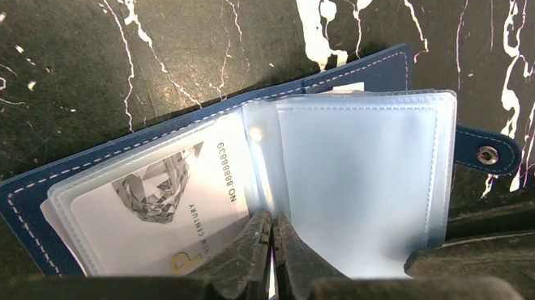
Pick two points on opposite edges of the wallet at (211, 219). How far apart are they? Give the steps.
Actual span: about 17.3 cm
Edge pixels: (43, 272), (491, 132)
Span in pixels = sqrt((491 - 43)^2 + (272 - 132)^2) = 469 px
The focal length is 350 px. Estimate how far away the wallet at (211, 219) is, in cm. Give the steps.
Depth = focal length * actual span / span in pixels = 350 * 17.3 / 469 = 12.9 cm
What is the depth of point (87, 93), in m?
0.10
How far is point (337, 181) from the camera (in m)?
0.13
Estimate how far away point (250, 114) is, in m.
0.12
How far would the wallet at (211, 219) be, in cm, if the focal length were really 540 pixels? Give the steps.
Depth = focal length * actual span / span in pixels = 540 * 17.3 / 469 = 19.9 cm
